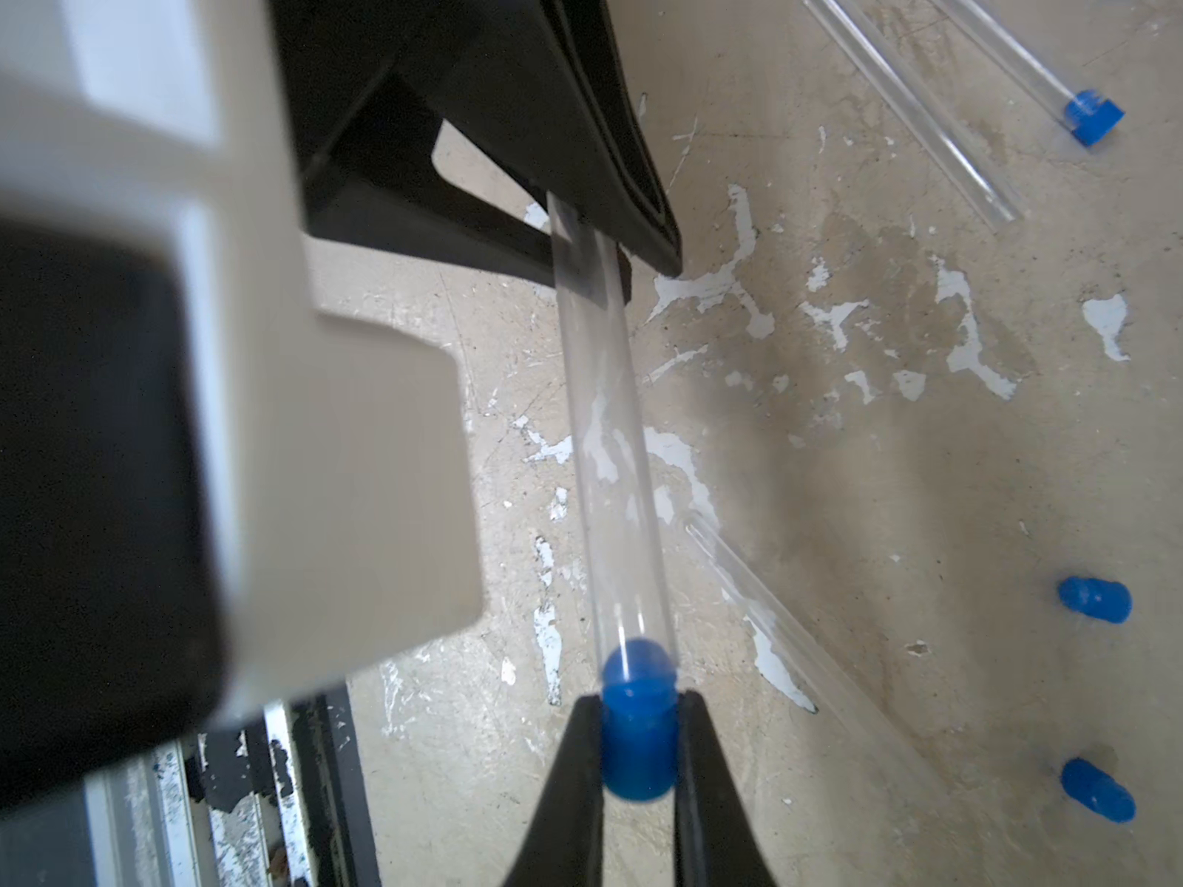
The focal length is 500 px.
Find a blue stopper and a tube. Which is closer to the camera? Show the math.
Blue stopper: at (642, 697), depth ≈ 8.5 cm
Tube: at (982, 182), depth ≈ 23.9 cm
Compare the depths: 8.5 < 23.9
Closer: blue stopper
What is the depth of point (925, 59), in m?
0.246
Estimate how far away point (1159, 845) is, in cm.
21.3
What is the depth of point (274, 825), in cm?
21.9
